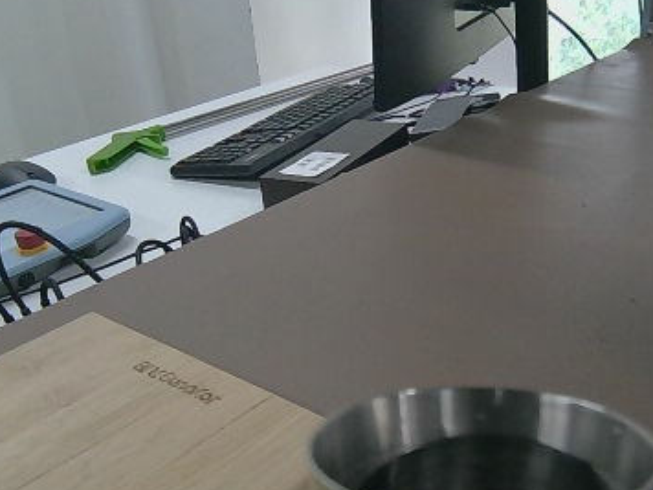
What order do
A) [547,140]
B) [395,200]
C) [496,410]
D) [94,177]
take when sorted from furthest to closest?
[94,177] → [547,140] → [395,200] → [496,410]

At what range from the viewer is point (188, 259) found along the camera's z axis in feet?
2.242

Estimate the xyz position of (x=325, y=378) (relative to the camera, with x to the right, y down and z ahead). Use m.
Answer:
(0.000, 0.079, 0.502)

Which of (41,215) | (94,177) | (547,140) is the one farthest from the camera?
(94,177)

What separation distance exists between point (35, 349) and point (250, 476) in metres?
0.203

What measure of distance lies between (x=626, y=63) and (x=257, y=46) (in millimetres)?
1410

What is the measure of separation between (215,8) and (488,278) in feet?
6.521

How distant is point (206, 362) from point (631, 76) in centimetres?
77.9

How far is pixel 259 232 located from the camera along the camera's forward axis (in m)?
0.721

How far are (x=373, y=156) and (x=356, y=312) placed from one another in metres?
0.478

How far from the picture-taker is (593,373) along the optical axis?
1.565ft

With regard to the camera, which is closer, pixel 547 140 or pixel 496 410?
pixel 496 410

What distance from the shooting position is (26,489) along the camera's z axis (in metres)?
0.413

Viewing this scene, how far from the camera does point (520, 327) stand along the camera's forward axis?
534mm

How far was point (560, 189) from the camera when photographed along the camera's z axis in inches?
29.30

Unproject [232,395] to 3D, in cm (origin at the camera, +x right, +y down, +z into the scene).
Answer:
(-5.1, 8.2, 46.6)

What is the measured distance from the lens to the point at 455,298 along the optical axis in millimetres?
579

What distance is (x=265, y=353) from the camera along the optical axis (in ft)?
1.760

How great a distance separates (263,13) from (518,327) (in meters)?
1.990

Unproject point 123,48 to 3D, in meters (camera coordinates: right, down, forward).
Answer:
(-0.586, -0.570, 2.578)

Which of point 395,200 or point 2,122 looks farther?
point 2,122

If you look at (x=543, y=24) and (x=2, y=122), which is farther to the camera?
(x=2, y=122)

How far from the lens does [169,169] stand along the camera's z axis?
3.940ft
